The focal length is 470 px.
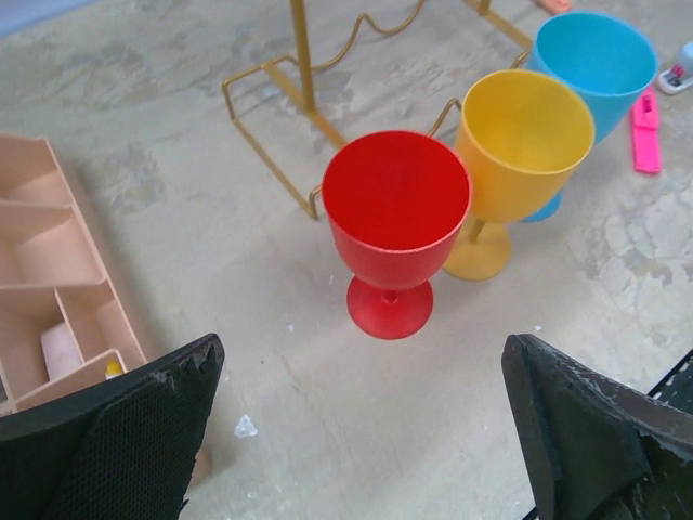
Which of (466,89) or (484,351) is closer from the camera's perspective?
(484,351)

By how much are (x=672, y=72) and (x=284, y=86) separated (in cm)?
43.0

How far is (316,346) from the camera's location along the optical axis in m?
0.390

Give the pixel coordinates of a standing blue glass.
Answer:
[593,54]

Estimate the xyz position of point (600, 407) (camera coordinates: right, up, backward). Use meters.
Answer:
(0.050, -0.029, -0.086)

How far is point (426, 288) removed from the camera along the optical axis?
0.402m

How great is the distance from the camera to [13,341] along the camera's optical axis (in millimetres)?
328

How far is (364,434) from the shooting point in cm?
35.8

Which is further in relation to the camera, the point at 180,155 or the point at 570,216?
the point at 180,155

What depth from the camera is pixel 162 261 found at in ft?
1.408

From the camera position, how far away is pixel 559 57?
33.8 centimetres

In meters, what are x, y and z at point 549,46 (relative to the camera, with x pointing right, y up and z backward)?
(0.149, 0.157, -0.327)

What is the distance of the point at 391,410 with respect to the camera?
364mm

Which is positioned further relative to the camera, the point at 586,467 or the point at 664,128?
the point at 664,128

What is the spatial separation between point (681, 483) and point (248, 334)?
1.183 ft

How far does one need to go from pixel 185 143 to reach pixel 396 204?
26.8cm

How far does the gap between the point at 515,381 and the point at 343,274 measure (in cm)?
28.9

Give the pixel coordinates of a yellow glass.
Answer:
(524,141)

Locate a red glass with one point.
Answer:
(396,206)

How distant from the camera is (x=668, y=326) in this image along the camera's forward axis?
38.0cm
